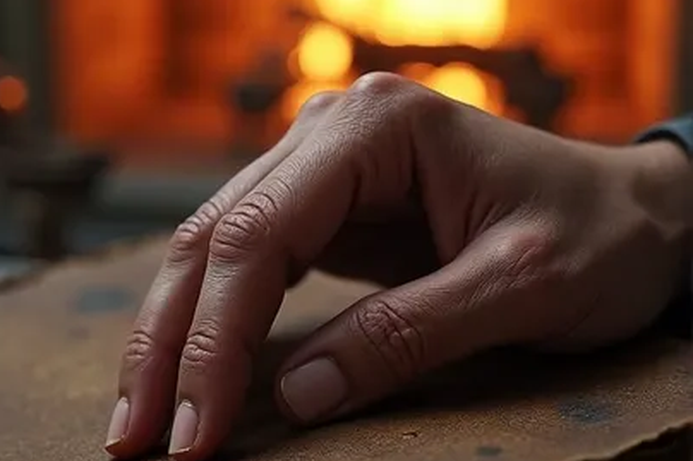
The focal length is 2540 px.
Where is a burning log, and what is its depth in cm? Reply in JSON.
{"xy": [378, 55], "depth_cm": 284.0}
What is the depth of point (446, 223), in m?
1.187
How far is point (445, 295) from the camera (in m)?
1.127
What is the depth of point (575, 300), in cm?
115.7
